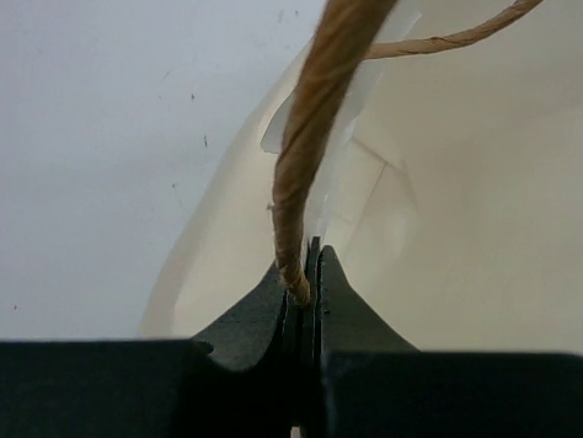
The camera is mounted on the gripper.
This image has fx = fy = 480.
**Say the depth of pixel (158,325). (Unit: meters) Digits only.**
0.431

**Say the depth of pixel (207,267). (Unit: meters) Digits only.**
0.435

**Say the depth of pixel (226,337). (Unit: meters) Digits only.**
0.088

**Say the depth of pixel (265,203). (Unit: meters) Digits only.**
0.439

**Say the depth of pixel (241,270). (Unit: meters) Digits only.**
0.430

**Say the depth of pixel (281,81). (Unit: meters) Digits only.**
0.446

